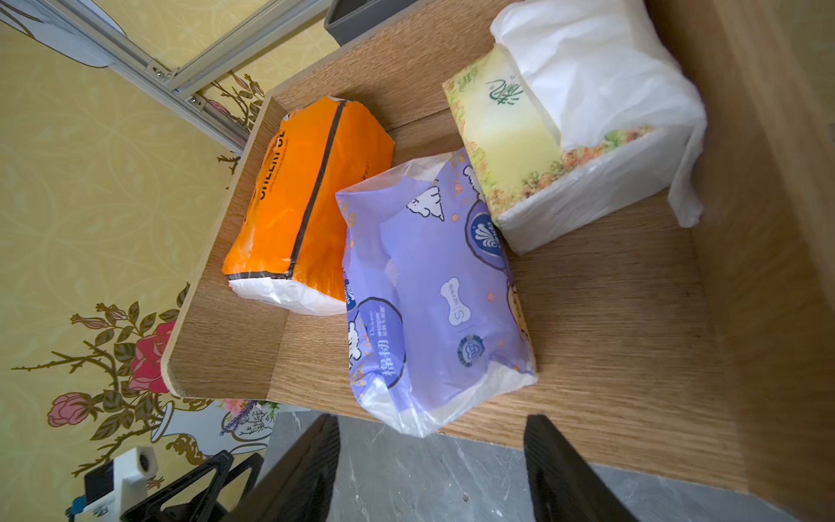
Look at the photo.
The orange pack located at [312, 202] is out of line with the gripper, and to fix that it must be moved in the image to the right.
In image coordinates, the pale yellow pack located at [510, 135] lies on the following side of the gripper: right.
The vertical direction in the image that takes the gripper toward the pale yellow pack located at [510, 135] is up.
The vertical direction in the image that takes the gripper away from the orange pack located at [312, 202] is down.
